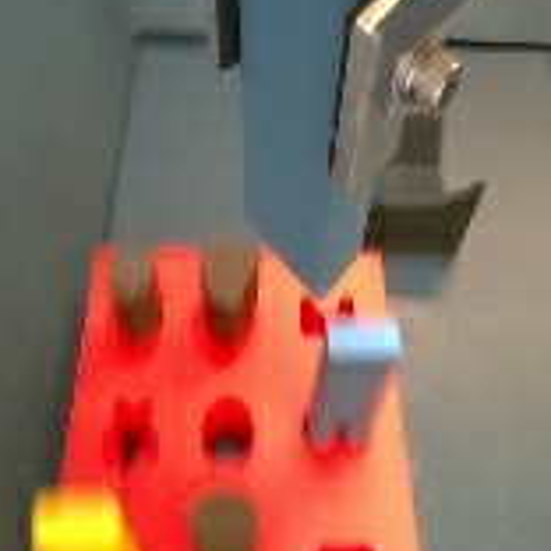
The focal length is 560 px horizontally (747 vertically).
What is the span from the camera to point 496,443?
0.449 meters

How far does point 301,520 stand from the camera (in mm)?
365

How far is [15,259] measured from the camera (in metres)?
0.416

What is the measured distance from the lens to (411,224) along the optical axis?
0.484m

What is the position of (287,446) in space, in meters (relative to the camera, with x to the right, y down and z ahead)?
(0.008, 0.086, 0.385)

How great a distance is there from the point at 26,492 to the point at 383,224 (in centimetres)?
31.7

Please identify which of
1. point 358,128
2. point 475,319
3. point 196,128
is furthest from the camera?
point 196,128

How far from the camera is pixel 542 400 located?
1.528 ft

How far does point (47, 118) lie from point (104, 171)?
0.064 metres

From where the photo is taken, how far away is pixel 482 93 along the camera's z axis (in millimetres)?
615

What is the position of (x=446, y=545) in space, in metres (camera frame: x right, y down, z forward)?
(0.123, 0.145, 0.415)

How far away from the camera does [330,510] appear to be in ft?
1.212

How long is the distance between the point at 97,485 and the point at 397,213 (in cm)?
28.4

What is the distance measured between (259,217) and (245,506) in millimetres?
121

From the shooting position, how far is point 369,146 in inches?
5.29

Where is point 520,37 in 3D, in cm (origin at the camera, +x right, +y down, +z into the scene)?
(29.2, -21.3, 64.5)

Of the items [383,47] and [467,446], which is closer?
[383,47]

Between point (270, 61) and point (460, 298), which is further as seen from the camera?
point (460, 298)

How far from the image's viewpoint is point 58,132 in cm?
48.1

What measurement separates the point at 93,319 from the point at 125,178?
0.509ft

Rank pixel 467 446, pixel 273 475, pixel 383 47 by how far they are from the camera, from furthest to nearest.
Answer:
pixel 467 446
pixel 273 475
pixel 383 47

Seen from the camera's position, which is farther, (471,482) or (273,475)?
(471,482)

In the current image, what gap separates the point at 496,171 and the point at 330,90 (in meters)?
0.484
